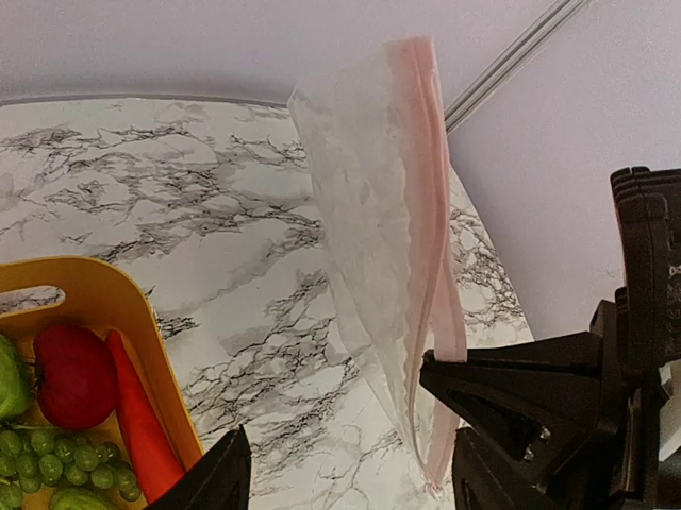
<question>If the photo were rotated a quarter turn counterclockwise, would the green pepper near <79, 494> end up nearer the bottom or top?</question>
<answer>bottom</answer>
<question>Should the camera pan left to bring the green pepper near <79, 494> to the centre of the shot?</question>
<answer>yes</answer>
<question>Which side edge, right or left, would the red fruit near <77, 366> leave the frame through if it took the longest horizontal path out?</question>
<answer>right</answer>
